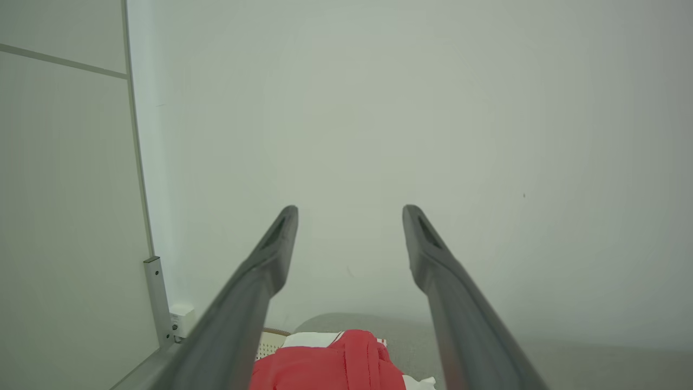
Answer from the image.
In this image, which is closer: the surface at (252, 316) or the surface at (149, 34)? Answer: surface at (252, 316)
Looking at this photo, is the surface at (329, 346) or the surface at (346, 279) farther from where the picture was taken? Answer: surface at (346, 279)
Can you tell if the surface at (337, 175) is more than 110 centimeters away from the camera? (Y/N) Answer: N
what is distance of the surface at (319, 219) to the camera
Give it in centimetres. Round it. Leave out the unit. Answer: 66
